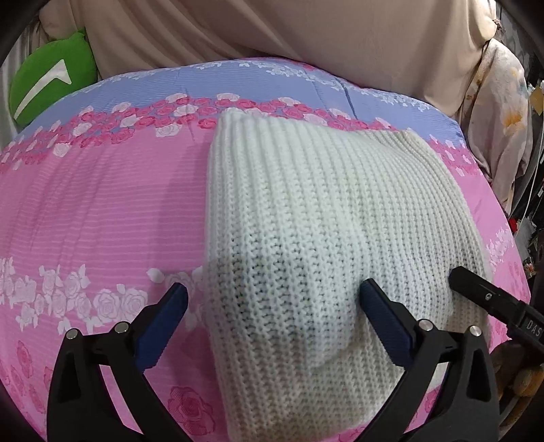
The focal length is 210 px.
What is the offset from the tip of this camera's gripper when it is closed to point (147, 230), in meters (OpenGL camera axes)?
(-0.100, 0.027, -0.017)

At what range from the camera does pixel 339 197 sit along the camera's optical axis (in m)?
0.126

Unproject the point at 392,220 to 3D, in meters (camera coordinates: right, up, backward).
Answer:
(0.082, 0.001, -0.125)

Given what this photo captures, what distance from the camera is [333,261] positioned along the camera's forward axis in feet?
0.351

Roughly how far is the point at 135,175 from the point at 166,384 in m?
0.186

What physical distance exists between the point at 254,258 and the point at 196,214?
0.084m

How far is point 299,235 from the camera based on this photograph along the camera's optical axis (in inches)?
4.28

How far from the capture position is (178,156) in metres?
0.198

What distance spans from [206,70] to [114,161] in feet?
0.864

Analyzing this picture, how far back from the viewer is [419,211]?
12.8 centimetres

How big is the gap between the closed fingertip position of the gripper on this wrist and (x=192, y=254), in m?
0.060

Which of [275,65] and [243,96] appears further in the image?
[275,65]

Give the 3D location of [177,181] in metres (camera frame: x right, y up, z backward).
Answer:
(-0.088, 0.037, -0.179)

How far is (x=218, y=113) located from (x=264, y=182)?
0.194 metres

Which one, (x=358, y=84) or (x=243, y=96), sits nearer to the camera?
(x=243, y=96)

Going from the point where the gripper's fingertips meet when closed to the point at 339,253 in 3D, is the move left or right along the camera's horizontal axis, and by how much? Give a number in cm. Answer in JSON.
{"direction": "right", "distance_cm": 3.8}

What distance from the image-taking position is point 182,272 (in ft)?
0.445

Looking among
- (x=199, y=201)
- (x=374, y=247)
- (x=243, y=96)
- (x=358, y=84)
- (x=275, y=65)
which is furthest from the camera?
(x=358, y=84)

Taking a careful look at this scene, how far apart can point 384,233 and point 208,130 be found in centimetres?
21.8

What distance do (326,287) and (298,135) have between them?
109 mm

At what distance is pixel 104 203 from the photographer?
15.2cm

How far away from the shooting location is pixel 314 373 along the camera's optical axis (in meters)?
0.087

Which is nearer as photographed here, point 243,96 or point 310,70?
point 243,96

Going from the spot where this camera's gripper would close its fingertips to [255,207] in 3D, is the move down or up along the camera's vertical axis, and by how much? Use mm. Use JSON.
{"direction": "up", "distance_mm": 42}

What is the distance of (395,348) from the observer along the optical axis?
64 mm

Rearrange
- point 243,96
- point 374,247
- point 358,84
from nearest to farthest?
1. point 374,247
2. point 243,96
3. point 358,84

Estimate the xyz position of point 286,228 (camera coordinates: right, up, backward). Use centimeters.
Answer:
(0.8, -0.4, -11.0)
